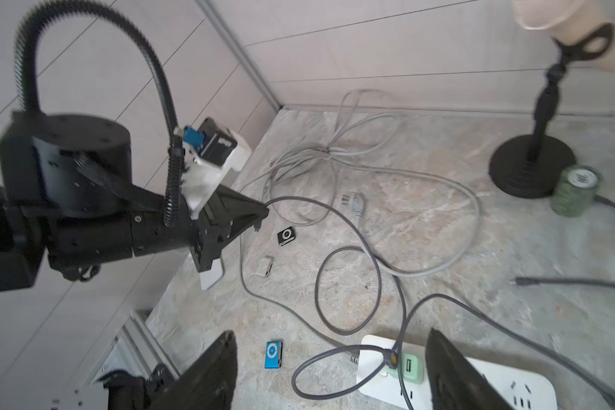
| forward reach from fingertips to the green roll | 24.2 cm |
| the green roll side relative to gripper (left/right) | right |
